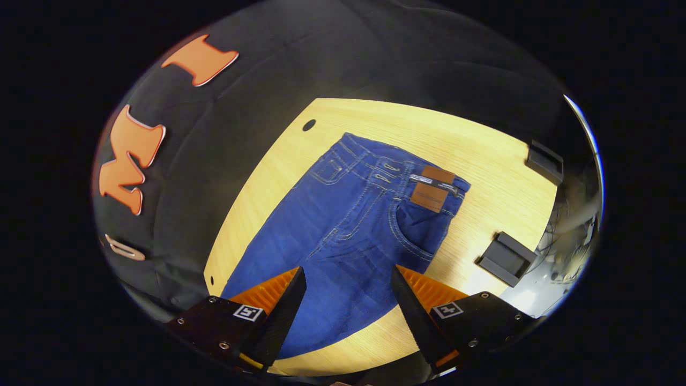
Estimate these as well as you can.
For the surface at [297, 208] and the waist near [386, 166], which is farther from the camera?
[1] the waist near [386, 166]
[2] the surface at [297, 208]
2
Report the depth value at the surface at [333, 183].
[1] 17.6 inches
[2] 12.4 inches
2
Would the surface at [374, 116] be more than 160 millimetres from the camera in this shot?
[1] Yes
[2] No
1
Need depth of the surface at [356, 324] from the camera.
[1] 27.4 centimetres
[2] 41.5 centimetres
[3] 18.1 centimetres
3
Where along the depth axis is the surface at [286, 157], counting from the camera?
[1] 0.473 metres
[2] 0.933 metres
1
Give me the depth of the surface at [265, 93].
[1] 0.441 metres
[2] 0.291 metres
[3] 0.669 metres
1
